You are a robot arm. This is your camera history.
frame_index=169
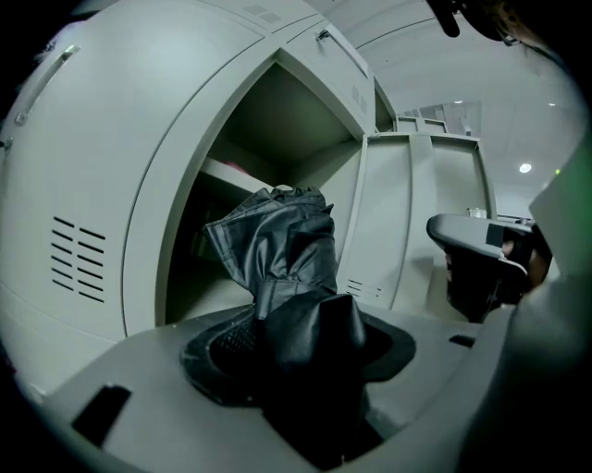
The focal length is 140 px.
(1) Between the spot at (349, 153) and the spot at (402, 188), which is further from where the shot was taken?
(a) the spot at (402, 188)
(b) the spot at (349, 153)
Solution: b
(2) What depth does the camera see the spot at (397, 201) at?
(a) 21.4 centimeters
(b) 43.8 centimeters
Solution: a
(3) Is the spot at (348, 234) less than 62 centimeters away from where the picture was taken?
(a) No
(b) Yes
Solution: b
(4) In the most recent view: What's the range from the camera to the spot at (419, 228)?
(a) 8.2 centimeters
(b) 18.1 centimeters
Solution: b
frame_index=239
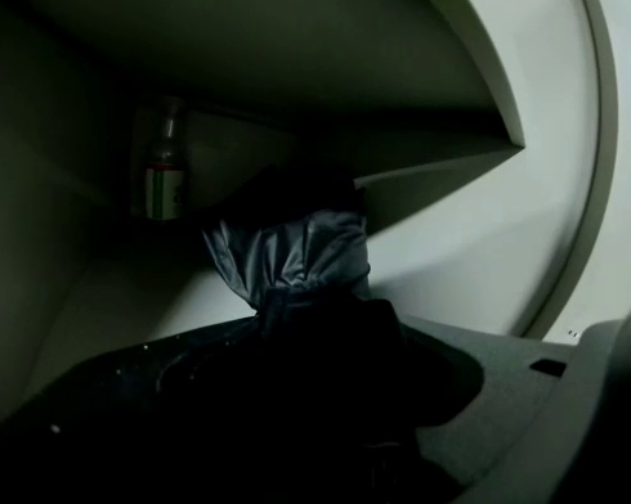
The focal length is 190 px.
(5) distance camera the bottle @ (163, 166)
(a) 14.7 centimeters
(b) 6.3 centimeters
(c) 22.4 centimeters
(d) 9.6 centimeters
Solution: c
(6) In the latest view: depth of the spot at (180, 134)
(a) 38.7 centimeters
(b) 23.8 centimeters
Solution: b
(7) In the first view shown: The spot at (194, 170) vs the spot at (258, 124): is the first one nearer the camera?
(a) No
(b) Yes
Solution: b
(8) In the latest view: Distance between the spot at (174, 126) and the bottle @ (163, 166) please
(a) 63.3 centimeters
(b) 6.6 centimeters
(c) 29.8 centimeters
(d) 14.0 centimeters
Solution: b
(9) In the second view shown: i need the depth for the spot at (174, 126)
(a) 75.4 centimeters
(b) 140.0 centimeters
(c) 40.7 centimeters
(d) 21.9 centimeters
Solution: d
